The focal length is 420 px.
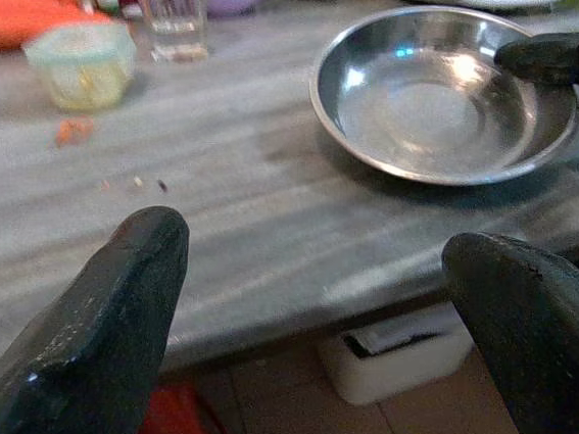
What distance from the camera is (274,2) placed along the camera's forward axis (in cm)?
57.5

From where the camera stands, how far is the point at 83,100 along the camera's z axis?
1.008 ft

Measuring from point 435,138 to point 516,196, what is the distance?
0.065 metres

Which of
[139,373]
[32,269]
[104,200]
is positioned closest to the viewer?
[139,373]

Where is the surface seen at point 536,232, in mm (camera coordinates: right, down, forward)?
(119, 7, 199)

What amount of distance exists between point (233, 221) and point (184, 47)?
0.896 feet

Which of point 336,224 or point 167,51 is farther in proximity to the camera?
point 167,51

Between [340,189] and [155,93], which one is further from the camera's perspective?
[155,93]

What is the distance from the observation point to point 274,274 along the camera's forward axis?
0.589 ft

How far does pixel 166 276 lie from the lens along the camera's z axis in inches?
3.36

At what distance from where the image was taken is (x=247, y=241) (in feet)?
0.638

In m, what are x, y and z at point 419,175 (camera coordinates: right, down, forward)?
(0.066, -0.021, 0.211)

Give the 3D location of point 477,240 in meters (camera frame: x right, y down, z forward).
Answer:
(0.042, 0.005, 0.092)

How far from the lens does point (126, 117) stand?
295 millimetres

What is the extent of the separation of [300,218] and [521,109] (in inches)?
6.88

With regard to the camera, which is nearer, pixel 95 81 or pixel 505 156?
pixel 505 156

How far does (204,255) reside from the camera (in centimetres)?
18.8

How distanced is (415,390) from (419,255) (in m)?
0.804

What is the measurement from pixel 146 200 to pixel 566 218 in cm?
21.4

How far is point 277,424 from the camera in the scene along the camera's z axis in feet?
2.729

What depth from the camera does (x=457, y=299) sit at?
0.320 feet

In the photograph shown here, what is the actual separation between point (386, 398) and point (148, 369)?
0.893 metres

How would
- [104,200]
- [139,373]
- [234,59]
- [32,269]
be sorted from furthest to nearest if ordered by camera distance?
[234,59] > [104,200] > [32,269] > [139,373]
